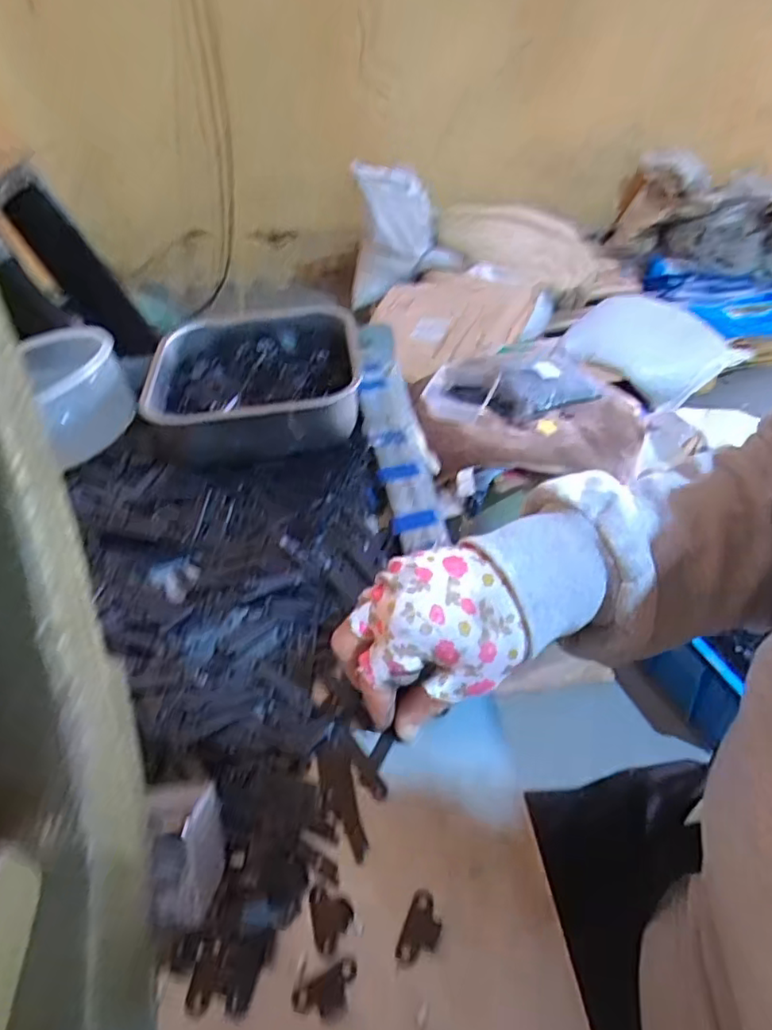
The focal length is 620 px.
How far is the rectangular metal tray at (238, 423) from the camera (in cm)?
55.6
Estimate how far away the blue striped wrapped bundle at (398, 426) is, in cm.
52.9
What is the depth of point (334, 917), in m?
0.282
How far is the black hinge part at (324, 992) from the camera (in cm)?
26.3
